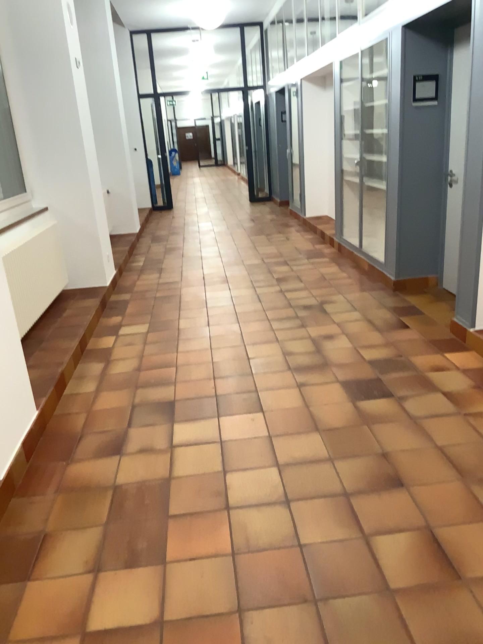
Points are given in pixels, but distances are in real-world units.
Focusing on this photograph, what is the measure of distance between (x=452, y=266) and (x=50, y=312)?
3.39 meters

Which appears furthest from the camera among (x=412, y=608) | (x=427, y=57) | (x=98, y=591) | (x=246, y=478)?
(x=427, y=57)

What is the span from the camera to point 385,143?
482 cm

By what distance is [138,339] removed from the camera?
4.18 metres

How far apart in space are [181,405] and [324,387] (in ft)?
2.79

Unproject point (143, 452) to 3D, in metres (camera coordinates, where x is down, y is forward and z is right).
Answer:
(0.68, 2.65, -0.48)

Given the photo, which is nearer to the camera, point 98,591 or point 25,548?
point 98,591

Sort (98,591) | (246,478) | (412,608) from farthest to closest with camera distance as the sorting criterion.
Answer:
(246,478), (98,591), (412,608)

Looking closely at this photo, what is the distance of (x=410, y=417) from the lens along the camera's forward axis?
9.10 feet

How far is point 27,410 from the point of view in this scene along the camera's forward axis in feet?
8.82

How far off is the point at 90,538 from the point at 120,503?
0.22 metres

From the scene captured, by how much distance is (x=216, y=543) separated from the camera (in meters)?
2.03

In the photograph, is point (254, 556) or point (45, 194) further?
point (45, 194)

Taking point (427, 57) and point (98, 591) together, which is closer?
point (98, 591)

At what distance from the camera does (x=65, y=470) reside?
2555 mm

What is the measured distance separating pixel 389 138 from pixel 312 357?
223 cm

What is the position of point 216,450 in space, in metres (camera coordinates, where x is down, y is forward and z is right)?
(0.66, 2.63, -0.12)

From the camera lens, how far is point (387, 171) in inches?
187

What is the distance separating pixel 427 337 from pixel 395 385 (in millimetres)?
821

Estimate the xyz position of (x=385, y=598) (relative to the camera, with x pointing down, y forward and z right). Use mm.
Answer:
(915, 1730, 466)

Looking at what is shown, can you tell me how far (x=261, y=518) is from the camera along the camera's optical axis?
7.04ft

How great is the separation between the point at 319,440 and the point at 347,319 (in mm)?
1769

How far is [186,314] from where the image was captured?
184 inches
